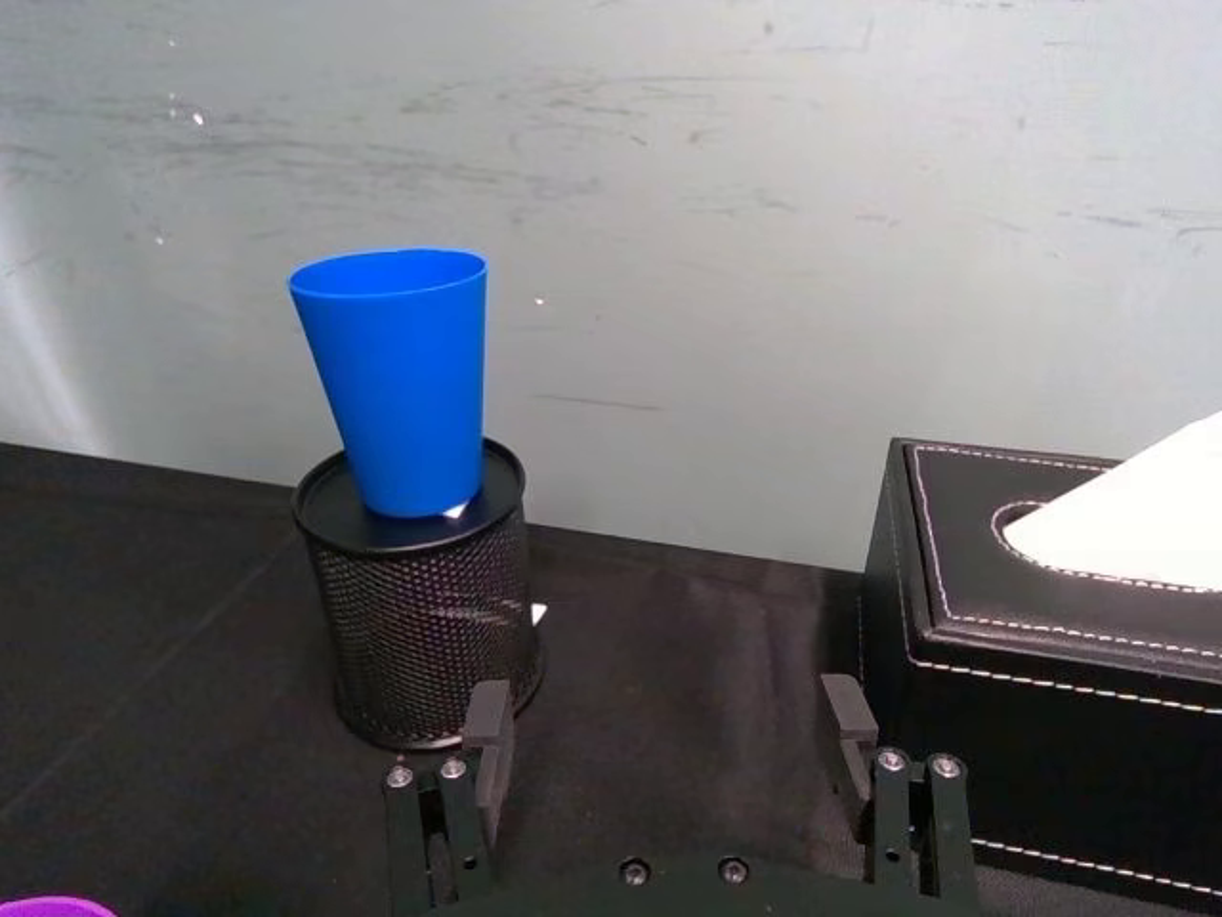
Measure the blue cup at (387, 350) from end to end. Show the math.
Physical size ≈ 9.4 cm
Opposite edges: (387, 251), (387, 514)
Size in the image = 514 − 251 = 263 px
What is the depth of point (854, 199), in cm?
54.6
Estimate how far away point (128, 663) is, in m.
0.333
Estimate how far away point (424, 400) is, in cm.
23.5
